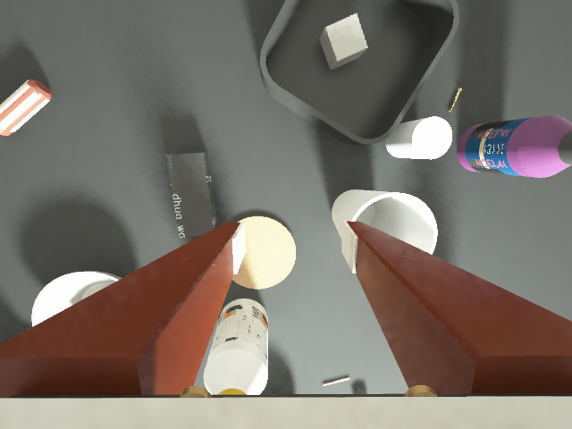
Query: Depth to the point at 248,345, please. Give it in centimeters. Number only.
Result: 28.5
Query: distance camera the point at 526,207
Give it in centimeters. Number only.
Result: 36.7
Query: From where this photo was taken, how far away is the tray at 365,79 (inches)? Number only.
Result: 12.6
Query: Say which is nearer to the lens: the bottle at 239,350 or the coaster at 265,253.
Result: bottle
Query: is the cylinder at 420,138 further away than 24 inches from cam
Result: No
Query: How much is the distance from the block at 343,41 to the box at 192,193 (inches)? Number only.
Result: 8.5
